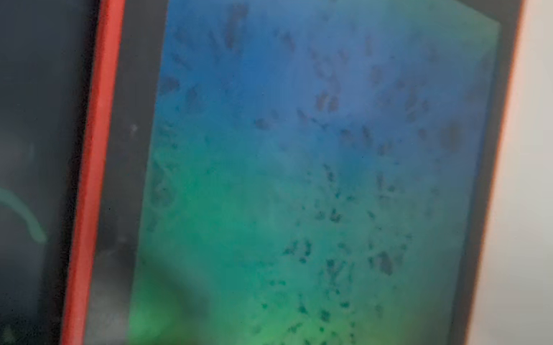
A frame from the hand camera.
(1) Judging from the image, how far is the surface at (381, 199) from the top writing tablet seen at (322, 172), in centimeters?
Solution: 2.3 centimeters
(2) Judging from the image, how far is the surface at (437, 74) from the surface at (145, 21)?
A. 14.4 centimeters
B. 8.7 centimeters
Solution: B
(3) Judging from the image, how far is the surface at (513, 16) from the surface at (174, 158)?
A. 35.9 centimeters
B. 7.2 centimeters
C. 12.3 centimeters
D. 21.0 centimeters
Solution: C
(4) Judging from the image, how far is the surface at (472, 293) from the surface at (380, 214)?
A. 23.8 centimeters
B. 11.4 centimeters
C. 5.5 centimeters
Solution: C
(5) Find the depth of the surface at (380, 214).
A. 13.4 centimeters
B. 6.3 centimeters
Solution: A
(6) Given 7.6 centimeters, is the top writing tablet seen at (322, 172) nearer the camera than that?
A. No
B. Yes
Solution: A
